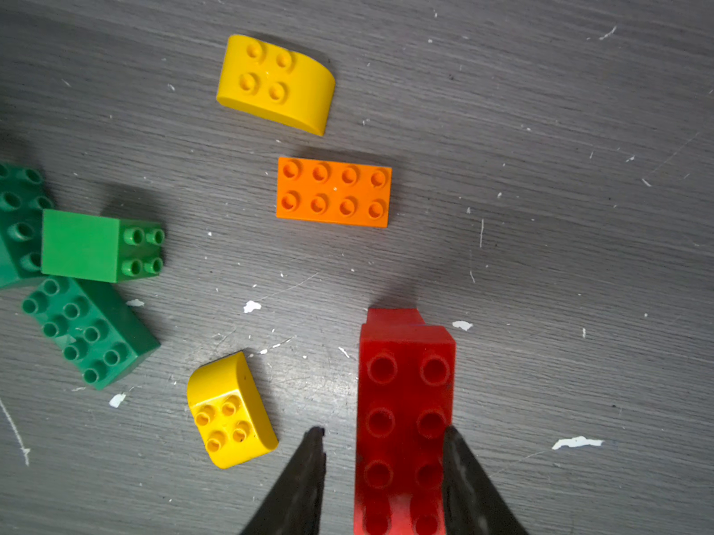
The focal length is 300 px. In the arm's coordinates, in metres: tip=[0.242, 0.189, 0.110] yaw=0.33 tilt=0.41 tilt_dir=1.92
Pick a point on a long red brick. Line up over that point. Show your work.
Long red brick: at (406, 393)
Going straight down, the gripper lands at: (389, 441)
Error right in the picture ≈ 0.004 m
Error up in the picture ≈ 0.015 m
Picture right, in the arm's axes = (cos(yaw), sin(yaw)) = (cos(0.33), sin(0.33)) = (0.946, 0.324)
Picture up, in the arm's axes = (-sin(yaw), cos(yaw)) = (-0.324, 0.946)
Move = error right × picture right + error up × picture up = 0.004 × (0.946, 0.324) + 0.015 × (-0.324, 0.946) = (-0.001, 0.015) m
New position = tip + move = (0.242, 0.189) + (-0.001, 0.015) = (0.241, 0.204) m
Distance to move = √((-0.001)² + 0.015²) = 0.015 m
Lined up before moving (within 0.02 m)? 0.015 < 0.02, so yes
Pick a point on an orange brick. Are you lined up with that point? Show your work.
Orange brick: at (334, 192)
Going straight down, the gripper lands at: (389, 441)
Error right in the picture ≈ -0.032 m
Error up in the picture ≈ 0.086 m
Picture right, in the arm's axes = (cos(yaw), sin(yaw)) = (cos(0.33), sin(0.33)) = (0.946, 0.324)
Picture up, in the arm's axes = (-sin(yaw), cos(yaw)) = (-0.324, 0.946)
Move = error right × picture right + error up × picture up = -0.032 × (0.946, 0.324) + 0.086 × (-0.324, 0.946) = (-0.058, 0.071) m
New position = tip + move = (0.242, 0.189) + (-0.058, 0.071) = (0.184, 0.260) m
Distance to move = √((-0.058)² + 0.071²) = 0.092 m
Lined up (within 0.02 m)? 0.092 ≥ 0.02, so no
